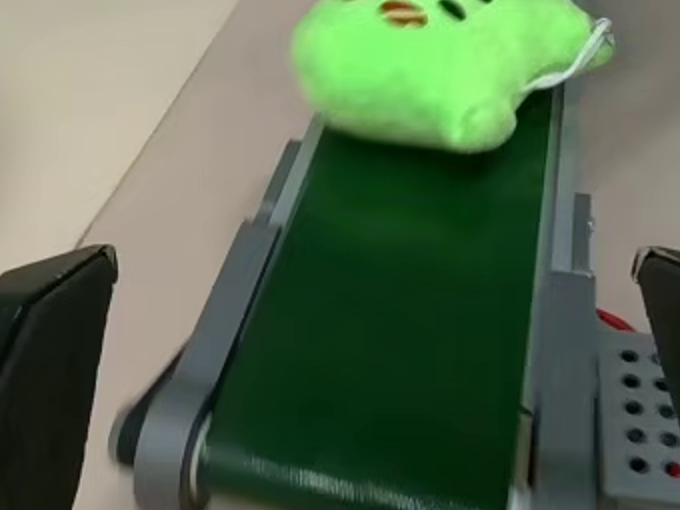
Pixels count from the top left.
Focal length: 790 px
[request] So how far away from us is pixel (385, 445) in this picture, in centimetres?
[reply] About 19.9cm.
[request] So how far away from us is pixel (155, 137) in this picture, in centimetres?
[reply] About 37.9cm.
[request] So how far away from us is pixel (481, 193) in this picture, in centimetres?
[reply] About 25.7cm.
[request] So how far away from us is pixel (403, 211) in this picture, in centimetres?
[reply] About 25.4cm.
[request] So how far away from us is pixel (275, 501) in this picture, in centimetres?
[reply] About 19.6cm.
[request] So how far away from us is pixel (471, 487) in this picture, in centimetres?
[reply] About 19.0cm.
